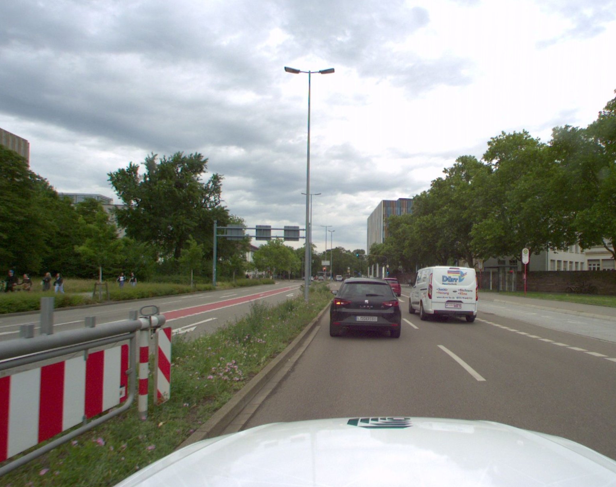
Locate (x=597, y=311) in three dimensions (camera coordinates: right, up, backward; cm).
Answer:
(1226, -280, -1437)

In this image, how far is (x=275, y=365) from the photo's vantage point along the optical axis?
6122 mm

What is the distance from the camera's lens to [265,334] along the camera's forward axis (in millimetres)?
8351

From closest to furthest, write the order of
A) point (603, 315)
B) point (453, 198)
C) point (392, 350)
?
point (392, 350)
point (603, 315)
point (453, 198)

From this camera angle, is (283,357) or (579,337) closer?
(283,357)

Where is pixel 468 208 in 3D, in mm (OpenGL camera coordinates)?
(19450, 4214, -44143)

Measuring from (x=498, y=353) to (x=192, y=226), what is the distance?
167 ft

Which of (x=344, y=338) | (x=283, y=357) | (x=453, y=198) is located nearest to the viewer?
(x=283, y=357)

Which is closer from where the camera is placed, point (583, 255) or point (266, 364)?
point (266, 364)

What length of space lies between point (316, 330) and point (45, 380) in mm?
7857

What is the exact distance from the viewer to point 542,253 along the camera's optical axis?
5176cm

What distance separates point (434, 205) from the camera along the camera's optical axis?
50.5 metres

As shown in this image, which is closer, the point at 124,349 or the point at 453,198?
the point at 124,349

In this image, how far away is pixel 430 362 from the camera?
245 inches

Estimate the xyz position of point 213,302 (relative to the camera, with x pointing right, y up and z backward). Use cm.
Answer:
(-571, -372, -2536)

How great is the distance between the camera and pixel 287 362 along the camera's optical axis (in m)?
6.71

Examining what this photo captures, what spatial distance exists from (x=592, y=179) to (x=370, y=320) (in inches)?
1481

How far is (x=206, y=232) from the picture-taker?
62.3 metres

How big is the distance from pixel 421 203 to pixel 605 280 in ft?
77.1

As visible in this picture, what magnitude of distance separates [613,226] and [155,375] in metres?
32.9

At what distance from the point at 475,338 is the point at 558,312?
1037cm

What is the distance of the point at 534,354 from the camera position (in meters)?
6.79

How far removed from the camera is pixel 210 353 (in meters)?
7.21
